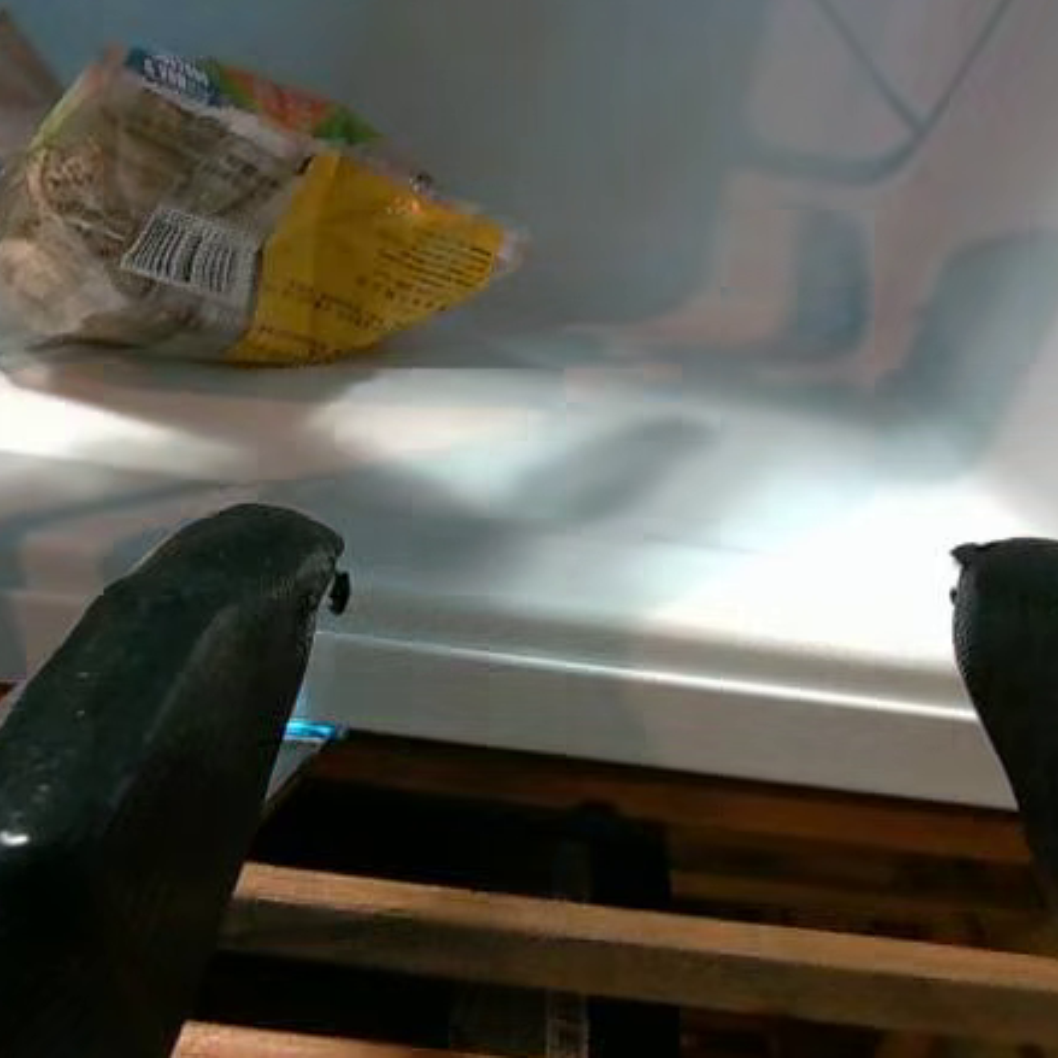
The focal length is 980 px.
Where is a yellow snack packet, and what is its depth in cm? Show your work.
Location: (206, 213)
Opposite edges: (238, 362), (240, 68)
Span in the image = √((240 - 238)² + (362 - 68)²) = 294 px
True span ≈ 7.1 cm
Depth = focal length × true span / span in the image = 980 × 7.1 / 294 = 23.7 cm
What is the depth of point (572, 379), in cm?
27.9
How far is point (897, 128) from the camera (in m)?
0.31
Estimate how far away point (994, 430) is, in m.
0.24
